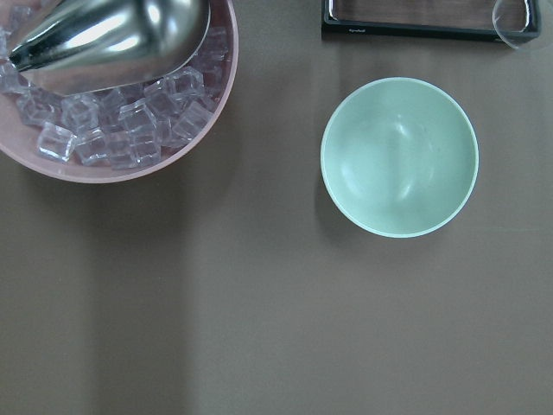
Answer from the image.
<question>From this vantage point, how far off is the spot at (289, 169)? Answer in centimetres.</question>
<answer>Roughly 38.5 centimetres</answer>
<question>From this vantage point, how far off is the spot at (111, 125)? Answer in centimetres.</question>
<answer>Roughly 32.0 centimetres</answer>
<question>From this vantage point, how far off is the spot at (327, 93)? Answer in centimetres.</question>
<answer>Roughly 38.9 centimetres</answer>
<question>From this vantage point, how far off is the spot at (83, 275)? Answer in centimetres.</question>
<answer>Roughly 36.9 centimetres</answer>
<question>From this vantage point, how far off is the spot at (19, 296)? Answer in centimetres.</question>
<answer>Roughly 36.5 centimetres</answer>
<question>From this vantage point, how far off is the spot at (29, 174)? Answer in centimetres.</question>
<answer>Roughly 36.8 centimetres</answer>
